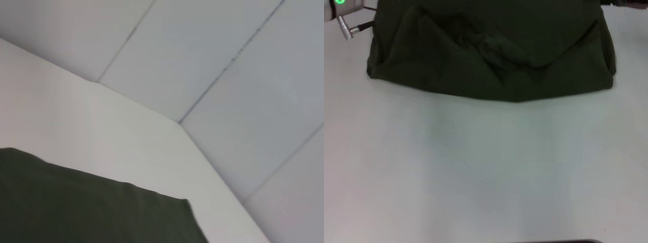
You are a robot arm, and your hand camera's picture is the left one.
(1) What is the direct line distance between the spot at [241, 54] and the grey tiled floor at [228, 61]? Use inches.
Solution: 2.0
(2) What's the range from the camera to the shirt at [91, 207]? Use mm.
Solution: 446
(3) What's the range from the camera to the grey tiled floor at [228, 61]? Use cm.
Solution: 108.9
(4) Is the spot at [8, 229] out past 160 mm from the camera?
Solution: yes
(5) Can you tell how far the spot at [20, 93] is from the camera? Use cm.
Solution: 58.4
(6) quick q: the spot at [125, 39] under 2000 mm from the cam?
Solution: yes
